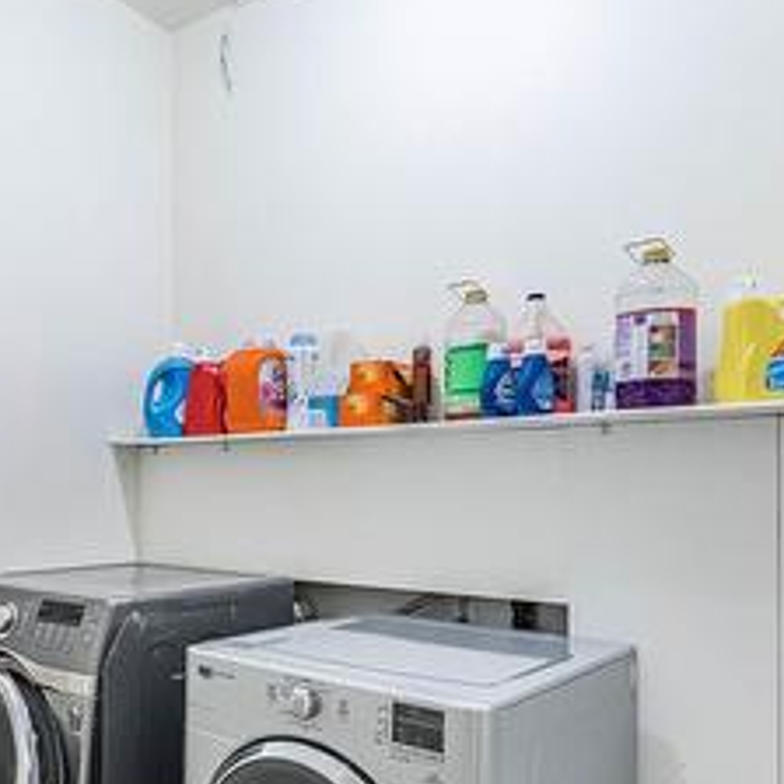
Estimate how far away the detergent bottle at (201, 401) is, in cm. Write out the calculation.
Edge pixels: (204, 357), (204, 436)
True span ≈ 23.8 cm
Span in pixels = 436 − 357 = 79 px
Focal length ≈ 800 px
Distance from the camera = focal length × true span ÷ span in pixels = 800 × 23.8 ÷ 79 = 241.0 cm
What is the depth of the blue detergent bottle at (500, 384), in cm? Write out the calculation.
Edge pixels: (500, 344), (497, 416)
True span ≈ 16.6 cm
Span in pixels = √((500 − 497)² + (416 − 344)²) = 72 px
Distance from the camera = focal length × true span ÷ span in pixels = 800 × 16.6 ÷ 72 = 184.4 cm
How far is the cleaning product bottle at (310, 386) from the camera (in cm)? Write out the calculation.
Edge pixels: (299, 331), (308, 428)
True span ≈ 27.4 cm
Span in pixels = √((308 − 299)² + (428 − 331)²) = 97 px
Distance from the camera = focal length × true span ÷ span in pixels = 800 × 27.4 ÷ 97 = 226.0 cm
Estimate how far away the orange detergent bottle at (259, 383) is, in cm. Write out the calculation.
Edge pixels: (254, 345), (254, 434)
True span ≈ 25.8 cm
Span in pixels = 434 − 345 = 89 px
Distance from the camera = focal length × true span ÷ span in pixels = 800 × 25.8 ÷ 89 = 231.9 cm
